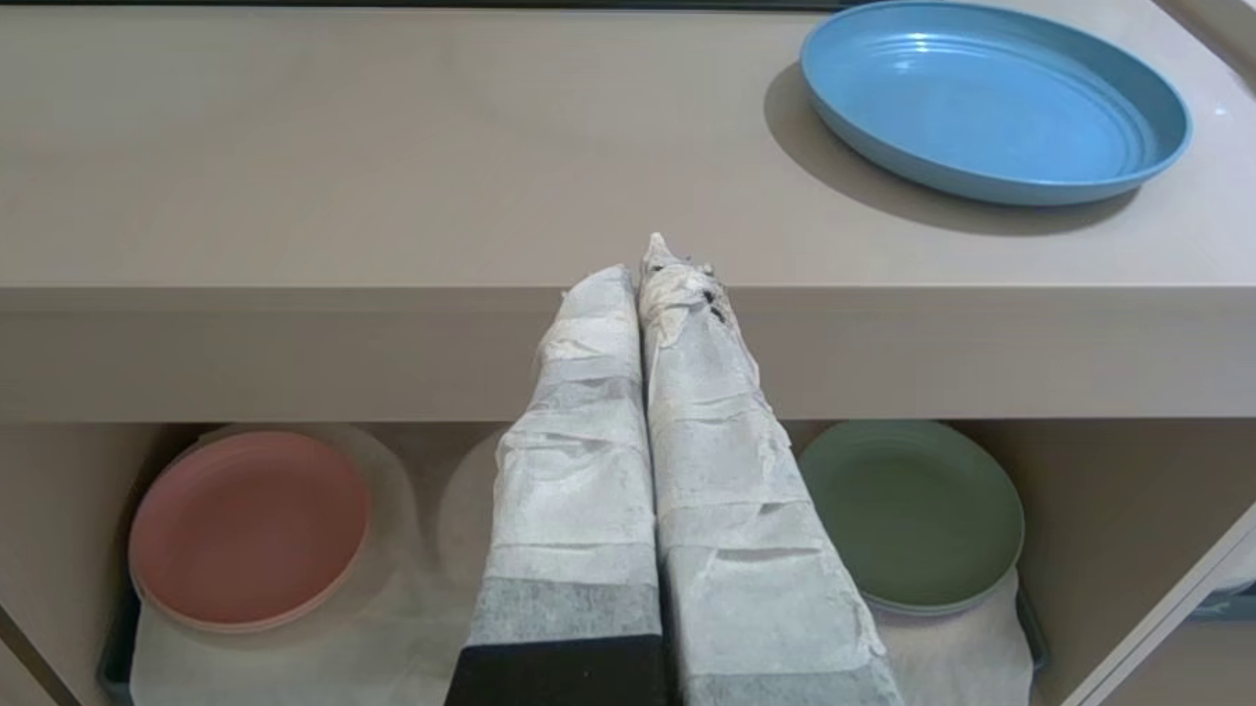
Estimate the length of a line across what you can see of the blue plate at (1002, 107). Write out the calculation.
Actual span ≈ 19.1 cm
Endpoints: (802, 61), (1183, 149)
Span in the image = √((1183 − 802)² + (149 − 61)²) = 391 px
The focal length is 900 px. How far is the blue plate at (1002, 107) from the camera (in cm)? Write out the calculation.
Distance = focal length × actual span ÷ span in the image = 900 × 19.1 ÷ 391 = 44.0 cm
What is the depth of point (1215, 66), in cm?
52.9
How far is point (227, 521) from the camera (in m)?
0.759
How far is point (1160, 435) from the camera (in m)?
0.602
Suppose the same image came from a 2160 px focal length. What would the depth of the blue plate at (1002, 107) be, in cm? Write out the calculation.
Distance = focal length × actual span ÷ span in the image = 2160 × 19.1 ÷ 391 = 105.5 cm
